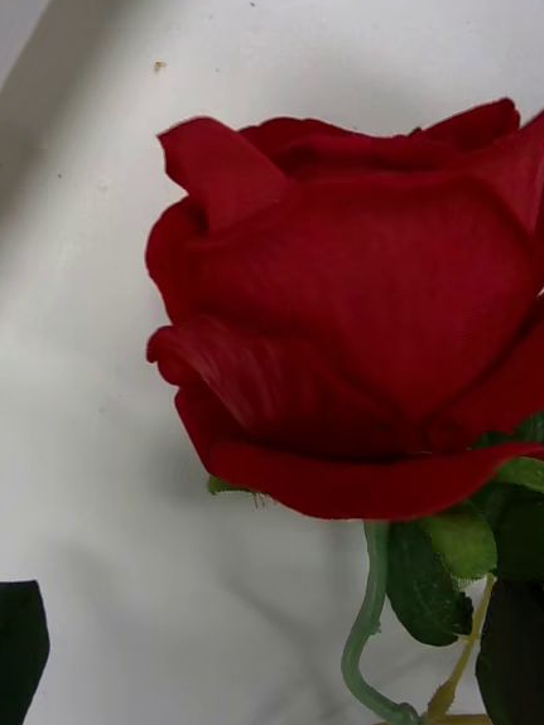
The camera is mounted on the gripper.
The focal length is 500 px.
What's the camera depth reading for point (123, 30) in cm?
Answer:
10.9
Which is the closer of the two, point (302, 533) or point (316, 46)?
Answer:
point (316, 46)
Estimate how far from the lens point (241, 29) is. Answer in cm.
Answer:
10.9
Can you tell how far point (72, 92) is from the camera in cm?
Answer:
11.3
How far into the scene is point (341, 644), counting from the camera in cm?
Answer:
15.4
